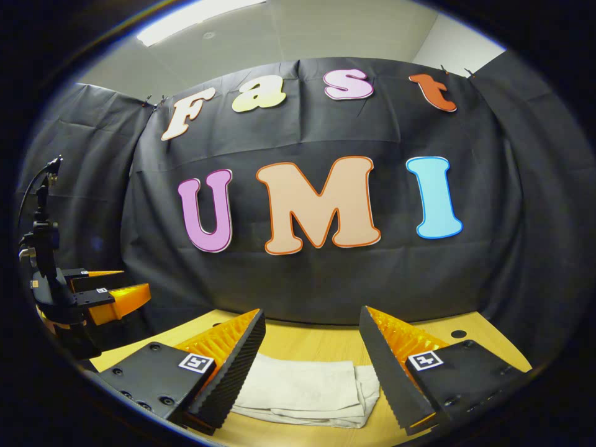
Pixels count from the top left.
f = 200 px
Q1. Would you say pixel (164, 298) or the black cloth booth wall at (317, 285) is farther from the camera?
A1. Checking pixel (164, 298) against the black cloth booth wall at (317, 285), the farther from the camera turns out to be pixel (164, 298).

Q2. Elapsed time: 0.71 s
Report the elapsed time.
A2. The elapsed time is 0.71 s.

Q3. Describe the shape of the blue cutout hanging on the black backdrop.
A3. It is shaped like a capital letter I.

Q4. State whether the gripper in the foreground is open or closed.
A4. The gripper is open.

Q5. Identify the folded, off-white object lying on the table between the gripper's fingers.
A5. It is a folded cloth.

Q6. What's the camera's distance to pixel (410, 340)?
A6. The estimated depth of pixel (410, 340) from the camera is 0.079 m.

